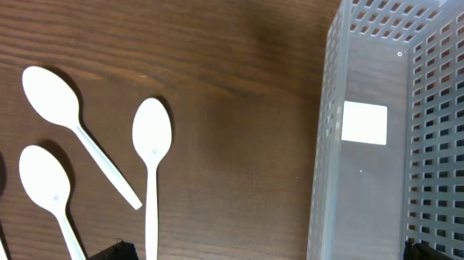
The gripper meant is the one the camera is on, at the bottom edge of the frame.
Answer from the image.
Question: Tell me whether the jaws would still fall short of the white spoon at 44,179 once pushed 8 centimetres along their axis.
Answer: yes

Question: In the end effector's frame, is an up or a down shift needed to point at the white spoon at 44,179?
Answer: down

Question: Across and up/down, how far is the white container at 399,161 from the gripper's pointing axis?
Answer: 15.0 centimetres right, then 7.4 centimetres down

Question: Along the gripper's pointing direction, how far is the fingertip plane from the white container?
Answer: 21.7 centimetres

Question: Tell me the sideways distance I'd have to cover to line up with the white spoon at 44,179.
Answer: 21.4 centimetres left

